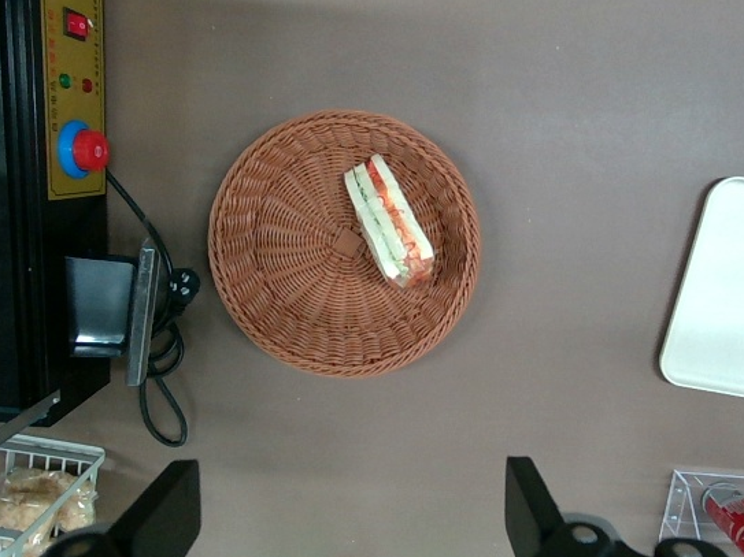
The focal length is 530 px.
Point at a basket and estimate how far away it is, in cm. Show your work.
Location: (280, 263)
Edges: (208, 244), (480, 244)
Apparent size = 480 - 208 = 272 px
Real size ≈ 29.0 cm
Depth = focal length · real size / apparent size = 530 · 29.0 / 272 = 56.5 cm
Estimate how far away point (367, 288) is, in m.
0.62
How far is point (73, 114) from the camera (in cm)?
51.5
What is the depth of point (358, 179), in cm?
56.3
